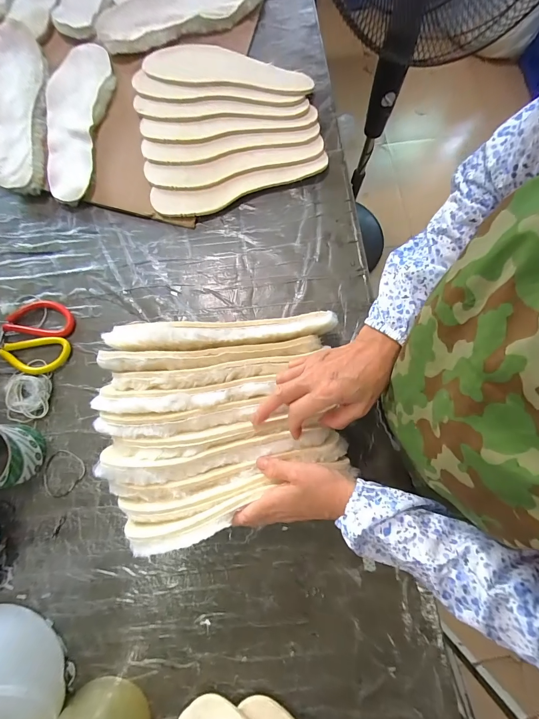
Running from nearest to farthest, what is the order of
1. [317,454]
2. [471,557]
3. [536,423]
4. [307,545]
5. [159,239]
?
[536,423]
[471,557]
[317,454]
[307,545]
[159,239]

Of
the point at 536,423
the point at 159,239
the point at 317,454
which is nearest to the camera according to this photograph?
the point at 536,423

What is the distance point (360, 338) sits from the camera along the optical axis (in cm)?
34.8

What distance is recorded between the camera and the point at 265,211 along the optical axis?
0.50 metres

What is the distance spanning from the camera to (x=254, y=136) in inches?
19.75

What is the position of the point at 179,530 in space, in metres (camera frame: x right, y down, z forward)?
(-0.095, 0.180, 0.338)

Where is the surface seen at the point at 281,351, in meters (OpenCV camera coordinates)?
(0.015, -0.010, 0.400)

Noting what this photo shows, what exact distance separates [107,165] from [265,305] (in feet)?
1.09

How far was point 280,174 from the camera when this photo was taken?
499 millimetres

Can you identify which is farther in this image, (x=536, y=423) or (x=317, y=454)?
(x=317, y=454)

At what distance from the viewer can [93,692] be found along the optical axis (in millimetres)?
372

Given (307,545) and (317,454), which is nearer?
(317,454)

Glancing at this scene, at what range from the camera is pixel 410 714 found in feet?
1.25

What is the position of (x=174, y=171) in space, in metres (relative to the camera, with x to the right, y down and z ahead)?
(-0.146, -0.289, 0.492)

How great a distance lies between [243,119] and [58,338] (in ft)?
1.44

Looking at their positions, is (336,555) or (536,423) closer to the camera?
(536,423)

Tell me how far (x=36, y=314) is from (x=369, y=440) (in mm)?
517

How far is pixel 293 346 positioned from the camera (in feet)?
1.31

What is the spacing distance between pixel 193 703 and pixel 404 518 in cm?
34.0

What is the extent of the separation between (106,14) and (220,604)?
889 mm

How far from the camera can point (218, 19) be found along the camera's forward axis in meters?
0.53

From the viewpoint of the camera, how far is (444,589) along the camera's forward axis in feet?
0.91

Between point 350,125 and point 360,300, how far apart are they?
1004mm
